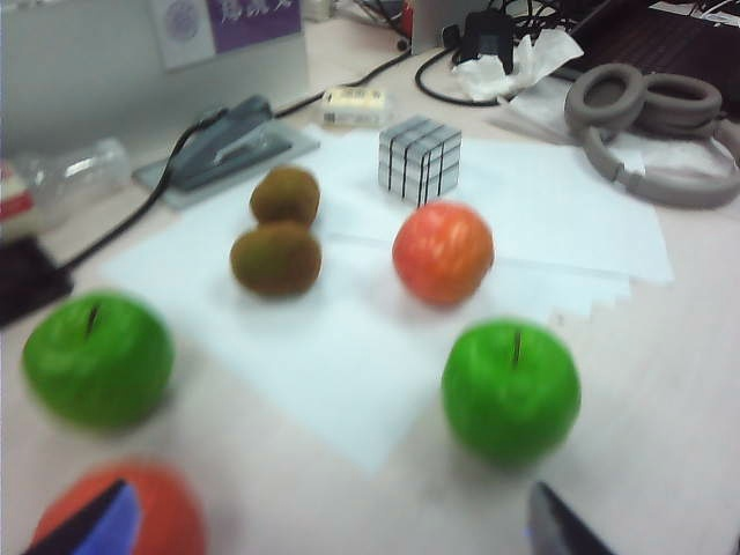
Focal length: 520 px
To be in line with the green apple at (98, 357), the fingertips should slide 0.148 m to the left.
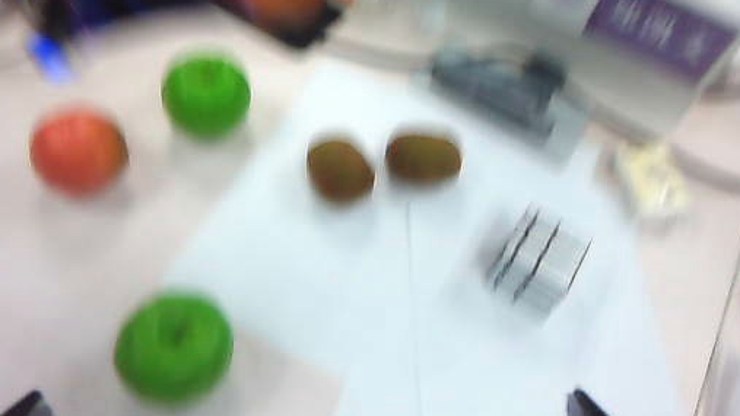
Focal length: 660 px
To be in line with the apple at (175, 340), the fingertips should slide 0.127 m to the left.
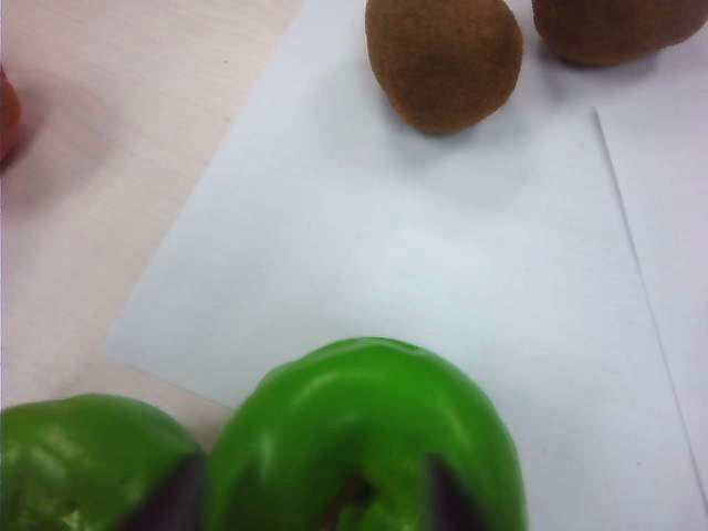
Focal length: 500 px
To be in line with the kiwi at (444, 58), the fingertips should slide 0.037 m to the right.
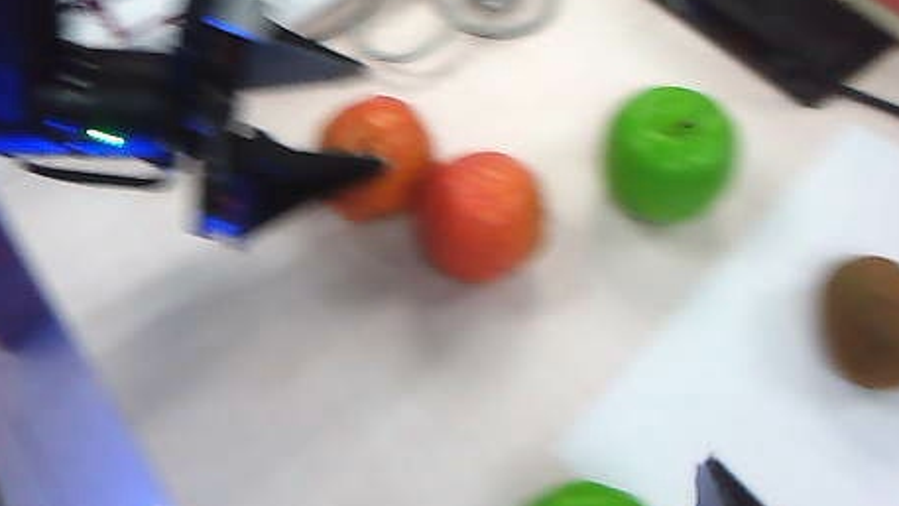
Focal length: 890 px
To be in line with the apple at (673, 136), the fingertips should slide 0.140 m to the right.
